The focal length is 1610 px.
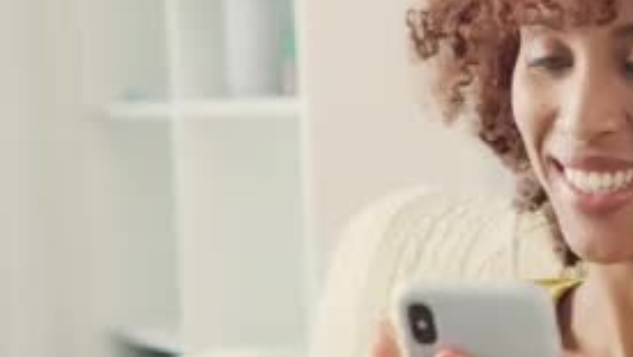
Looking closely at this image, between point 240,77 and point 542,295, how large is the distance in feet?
4.63

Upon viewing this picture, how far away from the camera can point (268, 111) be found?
219 centimetres

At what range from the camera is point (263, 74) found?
2300mm

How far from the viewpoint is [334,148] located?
2087 mm

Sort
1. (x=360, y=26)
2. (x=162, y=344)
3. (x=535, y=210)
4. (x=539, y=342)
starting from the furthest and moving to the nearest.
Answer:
(x=162, y=344) → (x=360, y=26) → (x=535, y=210) → (x=539, y=342)

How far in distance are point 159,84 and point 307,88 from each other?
0.71 meters

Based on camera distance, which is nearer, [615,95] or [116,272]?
[615,95]

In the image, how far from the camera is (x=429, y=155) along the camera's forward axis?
217 centimetres

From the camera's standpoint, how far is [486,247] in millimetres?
1392

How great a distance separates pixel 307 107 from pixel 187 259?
437mm

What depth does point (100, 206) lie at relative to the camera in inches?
106

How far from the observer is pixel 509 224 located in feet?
4.59

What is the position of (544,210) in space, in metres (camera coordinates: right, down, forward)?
(0.18, 0.03, 1.27)

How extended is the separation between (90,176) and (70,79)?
6.4 inches

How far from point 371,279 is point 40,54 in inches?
50.5

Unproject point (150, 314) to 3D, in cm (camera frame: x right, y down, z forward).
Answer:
(-28, 23, 275)

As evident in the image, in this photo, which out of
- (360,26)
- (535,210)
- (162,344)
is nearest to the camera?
(535,210)

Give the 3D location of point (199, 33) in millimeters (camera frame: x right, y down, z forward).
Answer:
(-175, -217, 2437)

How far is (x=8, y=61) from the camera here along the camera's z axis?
2.60 m

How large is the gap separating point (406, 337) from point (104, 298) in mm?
1793

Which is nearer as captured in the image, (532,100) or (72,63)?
(532,100)

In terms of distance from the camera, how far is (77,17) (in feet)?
8.76
